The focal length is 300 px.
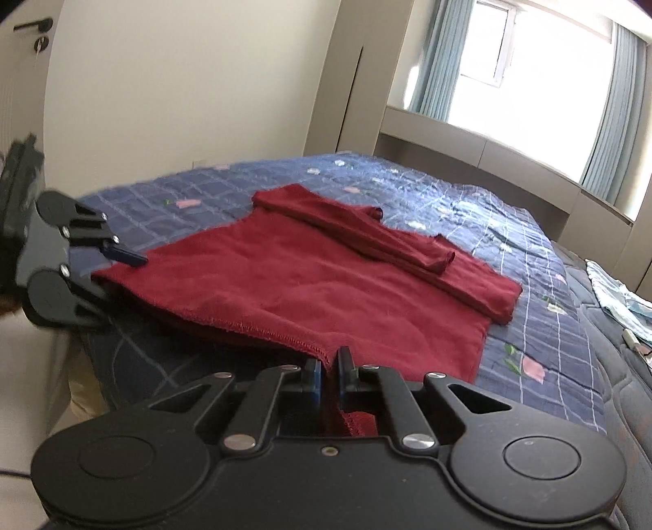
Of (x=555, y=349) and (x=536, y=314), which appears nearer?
(x=555, y=349)

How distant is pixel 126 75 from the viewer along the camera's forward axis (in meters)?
0.842

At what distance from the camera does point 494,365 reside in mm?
302

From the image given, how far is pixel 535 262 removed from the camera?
67.2 centimetres

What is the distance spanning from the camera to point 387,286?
385 mm

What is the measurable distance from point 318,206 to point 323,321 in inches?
12.73

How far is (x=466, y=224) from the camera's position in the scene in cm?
76.3

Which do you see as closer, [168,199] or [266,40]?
[168,199]

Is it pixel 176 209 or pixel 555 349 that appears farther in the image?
pixel 176 209

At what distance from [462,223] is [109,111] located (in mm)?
1409

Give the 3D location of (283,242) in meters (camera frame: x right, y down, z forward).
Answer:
(-0.069, -0.054, 0.441)

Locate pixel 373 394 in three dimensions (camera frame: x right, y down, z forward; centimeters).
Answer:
(1.4, 3.6, 9.1)

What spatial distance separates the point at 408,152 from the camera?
2068 mm

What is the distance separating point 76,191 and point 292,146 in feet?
5.047

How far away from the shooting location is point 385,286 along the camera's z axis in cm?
38.3

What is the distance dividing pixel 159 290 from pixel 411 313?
280 millimetres

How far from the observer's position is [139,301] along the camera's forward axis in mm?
250

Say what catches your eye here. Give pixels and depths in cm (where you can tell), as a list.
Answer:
- pale blue cloth (620, 302)
- bed (542, 391): 27.4 cm
